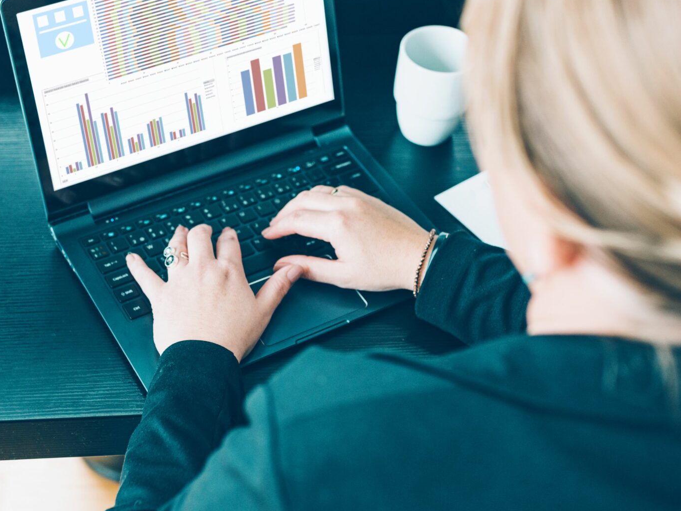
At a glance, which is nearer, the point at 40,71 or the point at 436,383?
the point at 436,383

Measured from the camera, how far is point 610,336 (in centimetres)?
52

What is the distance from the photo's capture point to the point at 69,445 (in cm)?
83

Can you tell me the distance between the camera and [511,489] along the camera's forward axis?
0.47 metres

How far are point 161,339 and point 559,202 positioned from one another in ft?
1.47

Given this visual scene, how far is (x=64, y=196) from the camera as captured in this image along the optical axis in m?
0.88

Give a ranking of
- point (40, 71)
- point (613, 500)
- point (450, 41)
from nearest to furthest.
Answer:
point (613, 500) < point (40, 71) < point (450, 41)

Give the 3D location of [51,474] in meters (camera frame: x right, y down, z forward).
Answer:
(-0.48, 0.37, 1.41)

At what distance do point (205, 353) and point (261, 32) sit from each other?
0.36m

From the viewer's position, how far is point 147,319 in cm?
85

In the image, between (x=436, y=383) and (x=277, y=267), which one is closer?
(x=436, y=383)

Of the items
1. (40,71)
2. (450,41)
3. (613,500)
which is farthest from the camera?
(450,41)

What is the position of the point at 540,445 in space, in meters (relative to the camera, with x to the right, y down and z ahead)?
(0.11, 0.10, 0.47)

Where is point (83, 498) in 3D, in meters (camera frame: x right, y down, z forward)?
(-0.42, 0.40, 1.39)

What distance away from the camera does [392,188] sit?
1.00 metres

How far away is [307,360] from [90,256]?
0.42m

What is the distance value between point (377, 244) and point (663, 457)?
46cm

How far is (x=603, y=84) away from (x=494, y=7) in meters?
0.08

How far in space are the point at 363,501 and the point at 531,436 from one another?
10 centimetres

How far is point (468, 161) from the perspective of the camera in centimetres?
107

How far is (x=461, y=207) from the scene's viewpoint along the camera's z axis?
102 centimetres

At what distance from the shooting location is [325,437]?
1.62ft
